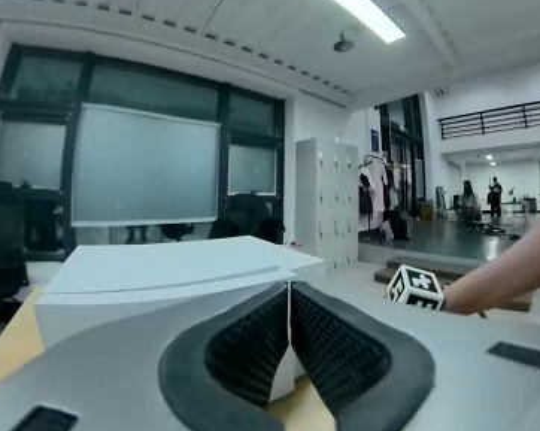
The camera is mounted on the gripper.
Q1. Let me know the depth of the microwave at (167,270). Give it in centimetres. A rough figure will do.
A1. I'd estimate 38 centimetres.

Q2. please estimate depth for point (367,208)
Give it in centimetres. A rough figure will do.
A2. It's roughly 357 centimetres from the lens.

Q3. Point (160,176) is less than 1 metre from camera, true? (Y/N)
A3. N

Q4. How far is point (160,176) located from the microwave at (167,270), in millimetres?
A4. Roughly 2419 millimetres.

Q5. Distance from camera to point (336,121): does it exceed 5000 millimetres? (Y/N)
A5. N

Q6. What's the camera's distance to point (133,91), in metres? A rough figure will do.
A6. The camera is 2.21 metres from point (133,91).

